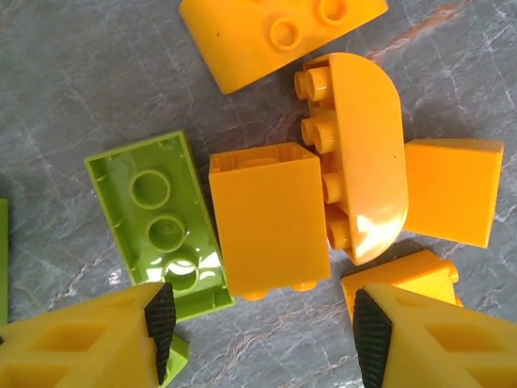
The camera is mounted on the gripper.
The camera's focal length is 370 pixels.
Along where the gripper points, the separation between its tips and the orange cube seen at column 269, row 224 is 2 cm.
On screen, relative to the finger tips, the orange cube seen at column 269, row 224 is higher.
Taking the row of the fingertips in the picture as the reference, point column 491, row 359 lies below it.
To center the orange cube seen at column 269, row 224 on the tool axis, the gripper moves 0 cm right and 1 cm up.
